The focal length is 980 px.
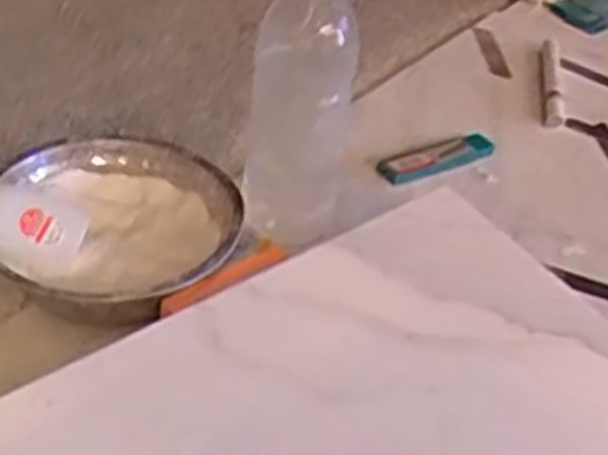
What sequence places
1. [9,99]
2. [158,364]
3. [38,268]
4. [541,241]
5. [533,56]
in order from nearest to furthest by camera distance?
[158,364], [38,268], [541,241], [9,99], [533,56]

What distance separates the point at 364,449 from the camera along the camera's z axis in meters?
0.51

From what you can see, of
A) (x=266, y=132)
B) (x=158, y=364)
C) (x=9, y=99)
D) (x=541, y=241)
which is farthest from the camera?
(x=9, y=99)

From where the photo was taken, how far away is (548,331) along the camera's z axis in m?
0.60

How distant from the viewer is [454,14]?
1022mm

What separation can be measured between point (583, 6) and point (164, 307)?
625 millimetres

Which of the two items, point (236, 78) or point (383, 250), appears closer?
point (383, 250)

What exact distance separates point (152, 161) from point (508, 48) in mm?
432

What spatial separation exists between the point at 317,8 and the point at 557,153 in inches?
12.27

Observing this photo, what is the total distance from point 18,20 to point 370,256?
480 millimetres

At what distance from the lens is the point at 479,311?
1.964 ft

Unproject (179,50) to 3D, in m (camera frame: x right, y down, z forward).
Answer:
(-0.115, -0.164, 0.894)

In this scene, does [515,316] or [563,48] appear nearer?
[515,316]

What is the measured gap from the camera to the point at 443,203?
66.6 centimetres

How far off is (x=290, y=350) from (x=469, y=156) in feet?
0.97

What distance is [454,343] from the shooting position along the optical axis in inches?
22.63

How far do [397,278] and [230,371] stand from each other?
0.440 feet

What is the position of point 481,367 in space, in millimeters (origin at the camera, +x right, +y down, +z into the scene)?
(100, 79, 565)

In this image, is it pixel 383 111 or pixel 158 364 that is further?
pixel 383 111

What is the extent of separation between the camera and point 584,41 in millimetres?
962

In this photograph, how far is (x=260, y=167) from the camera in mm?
637

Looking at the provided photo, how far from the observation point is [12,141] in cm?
74.5

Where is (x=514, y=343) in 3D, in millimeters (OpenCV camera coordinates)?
(124, 68, 587)
